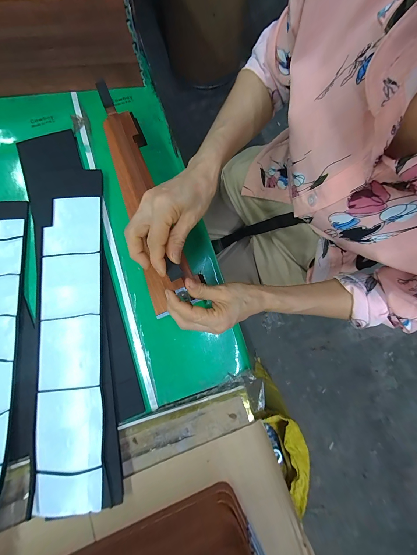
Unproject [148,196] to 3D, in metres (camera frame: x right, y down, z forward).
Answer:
(-0.060, -0.082, 0.234)

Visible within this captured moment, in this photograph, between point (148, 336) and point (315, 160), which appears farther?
point (148, 336)

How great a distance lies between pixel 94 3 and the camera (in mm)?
321

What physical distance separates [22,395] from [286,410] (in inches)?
36.40

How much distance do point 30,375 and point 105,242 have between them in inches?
8.70

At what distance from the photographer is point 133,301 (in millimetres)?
376

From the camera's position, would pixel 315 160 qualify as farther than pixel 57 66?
No

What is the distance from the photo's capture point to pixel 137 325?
0.37 m

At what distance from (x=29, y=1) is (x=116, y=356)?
0.51 m

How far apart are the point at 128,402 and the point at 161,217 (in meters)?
0.27

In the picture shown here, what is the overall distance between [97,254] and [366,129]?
0.36 meters

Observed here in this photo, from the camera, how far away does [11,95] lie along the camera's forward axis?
1.422 ft

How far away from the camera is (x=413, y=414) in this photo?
39.33 inches

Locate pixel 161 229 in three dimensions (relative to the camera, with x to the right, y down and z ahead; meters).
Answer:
(-0.046, -0.047, 0.230)

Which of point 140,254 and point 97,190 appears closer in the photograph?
point 140,254

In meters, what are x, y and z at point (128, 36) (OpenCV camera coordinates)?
(-0.127, -0.384, 0.363)

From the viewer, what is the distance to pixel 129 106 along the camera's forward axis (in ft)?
1.45

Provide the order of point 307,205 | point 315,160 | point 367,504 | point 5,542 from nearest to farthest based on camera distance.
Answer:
point 315,160 → point 307,205 → point 5,542 → point 367,504

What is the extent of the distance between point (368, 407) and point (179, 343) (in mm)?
1044

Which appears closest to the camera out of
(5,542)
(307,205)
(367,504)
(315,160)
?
(315,160)

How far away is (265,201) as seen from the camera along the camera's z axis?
1.508 ft

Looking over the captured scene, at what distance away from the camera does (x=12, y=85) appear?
1.357 feet

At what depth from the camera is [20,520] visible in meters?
0.33
